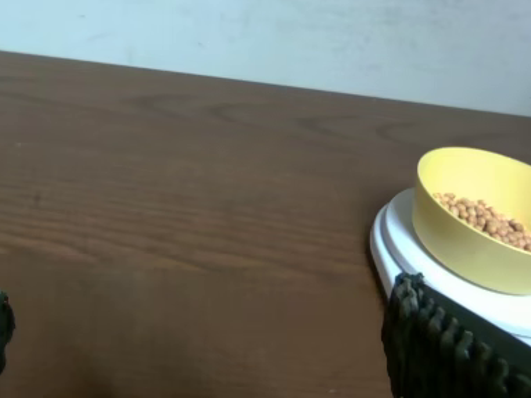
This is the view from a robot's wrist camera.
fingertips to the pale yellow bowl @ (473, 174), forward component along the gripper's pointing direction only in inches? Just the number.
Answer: 9.4
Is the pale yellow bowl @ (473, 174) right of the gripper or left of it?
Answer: right
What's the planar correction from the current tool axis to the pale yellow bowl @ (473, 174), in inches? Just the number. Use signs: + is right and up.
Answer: 8.5, -4.0
